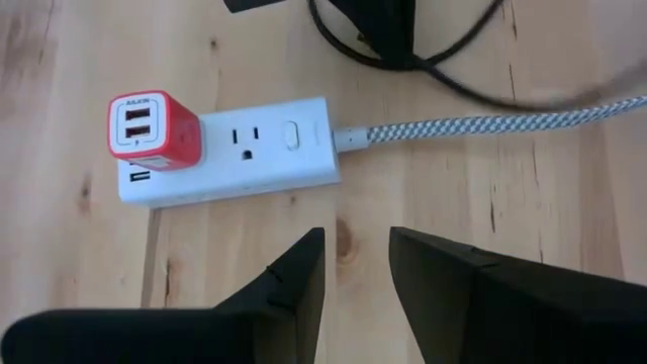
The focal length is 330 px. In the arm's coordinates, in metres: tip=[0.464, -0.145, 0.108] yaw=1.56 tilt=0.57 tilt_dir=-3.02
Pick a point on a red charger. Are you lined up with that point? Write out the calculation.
Red charger: pixel (153, 130)
Going straight down, the gripper lands at: (355, 245)
Gap right in the picture ≈ -0.093 m
Gap up in the picture ≈ 0.050 m
Picture right, in the arm's axes = (cos(yaw), sin(yaw)) = (cos(1.56), sin(1.56)) = (0.011, 1.000)
Picture up, in the arm's axes = (-sin(yaw), cos(yaw)) = (-1.000, 0.011)
Move = gap right * picture right + gap up * picture up = -0.093 * (0.011, 1.000) + 0.050 * (-1.000, 0.011) = (-0.051, -0.092) m
Goal = tip + move = (0.464, -0.145) + (-0.051, -0.092) = (0.413, -0.237) m
Length of the move = sqrt((-0.051)^2 + (-0.092)^2) = 0.105 m
Lined up (within 0.02 m)? 0.105 >= 0.02, so no
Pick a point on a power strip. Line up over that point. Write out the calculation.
Power strip: pixel (238, 150)
Going straight down, the gripper lands at: (355, 245)
Gap right in the picture ≈ -0.066 m
Gap up in the picture ≈ 0.052 m
Picture right, in the arm's axes = (cos(yaw), sin(yaw)) = (cos(1.56), sin(1.56)) = (0.011, 1.000)
Picture up, in the arm's axes = (-sin(yaw), cos(yaw)) = (-1.000, 0.011)
Move = gap right * picture right + gap up * picture up = -0.066 * (0.011, 1.000) + 0.052 * (-1.000, 0.011) = (-0.053, -0.065) m
Goal = tip + move = (0.464, -0.145) + (-0.053, -0.065) = (0.411, -0.210) m
Length of the move = sqrt((-0.053)^2 + (-0.065)^2) = 0.084 m
Lined up already (within 0.02 m)? 0.084 >= 0.02, so no
